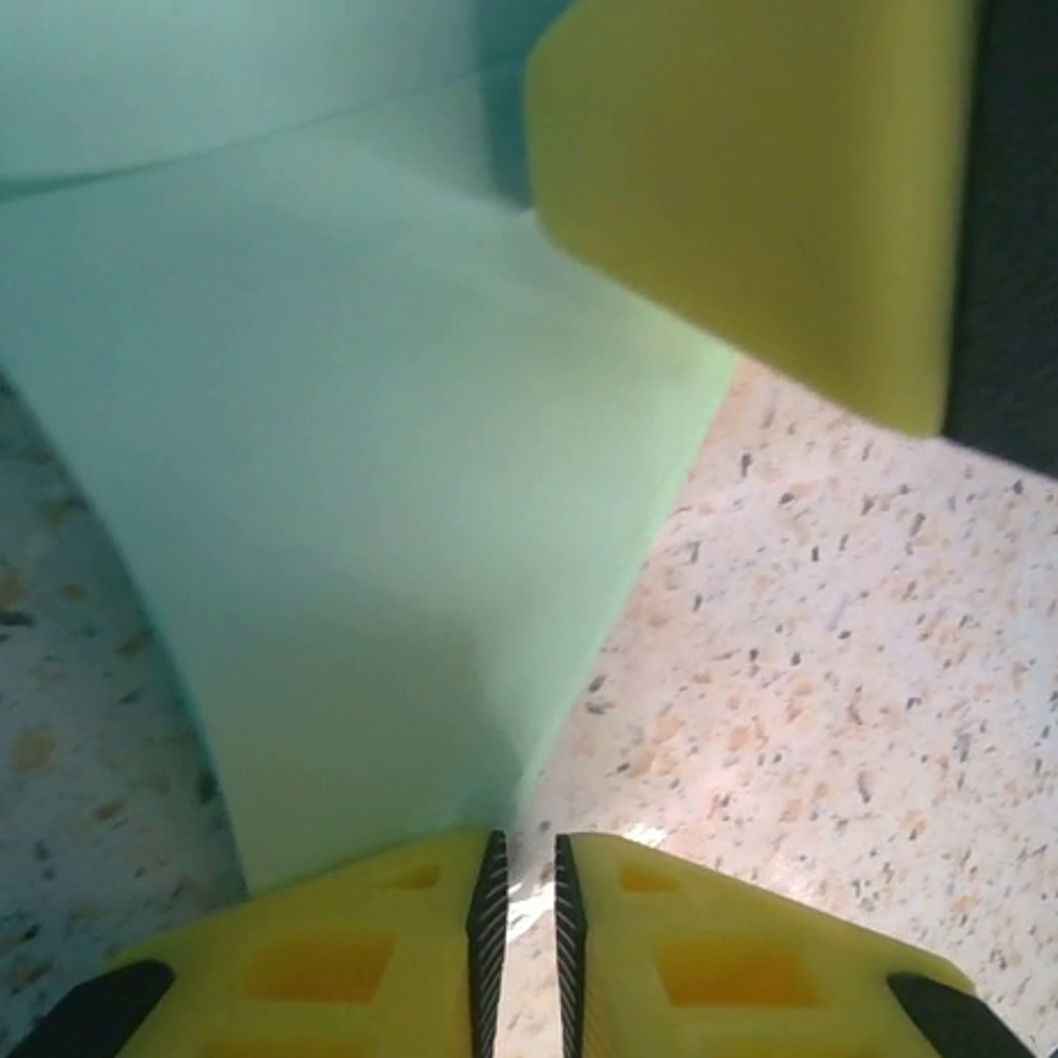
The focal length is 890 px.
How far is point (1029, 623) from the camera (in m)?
0.150
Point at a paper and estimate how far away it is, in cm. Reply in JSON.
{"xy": [381, 445], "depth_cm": 7.7}
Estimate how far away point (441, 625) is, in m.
0.084
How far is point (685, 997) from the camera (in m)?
0.068
